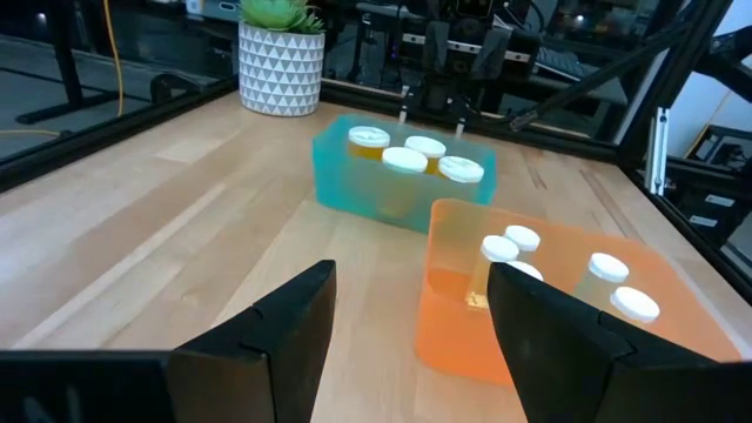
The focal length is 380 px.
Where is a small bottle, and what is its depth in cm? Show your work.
Pixel: (367, 136)
Opposite edges: (348, 142), (389, 142)
Size in the image = 389 - 348 = 41 px
Real size ≈ 4.4 cm
Distance from the camera = focal length · real size / size in the image = 380 · 4.4 / 41 = 40.8 cm
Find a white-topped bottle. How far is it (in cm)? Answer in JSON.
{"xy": [521, 234], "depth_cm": 29.2}
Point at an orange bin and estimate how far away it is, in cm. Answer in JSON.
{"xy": [455, 338], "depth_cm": 23.2}
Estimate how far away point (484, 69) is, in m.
0.500
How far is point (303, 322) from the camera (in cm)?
7.1
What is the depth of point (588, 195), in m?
0.552
